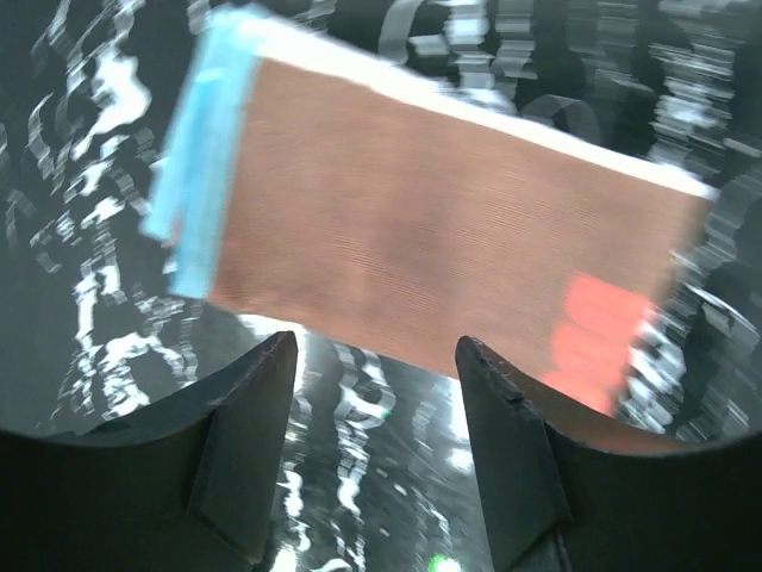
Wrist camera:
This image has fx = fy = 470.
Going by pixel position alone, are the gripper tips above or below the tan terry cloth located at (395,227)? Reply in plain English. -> The gripper tips appear below the tan terry cloth located at (395,227) in the photo.
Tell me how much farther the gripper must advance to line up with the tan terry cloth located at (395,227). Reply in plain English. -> 84 mm more.
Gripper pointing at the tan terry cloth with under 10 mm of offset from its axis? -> no
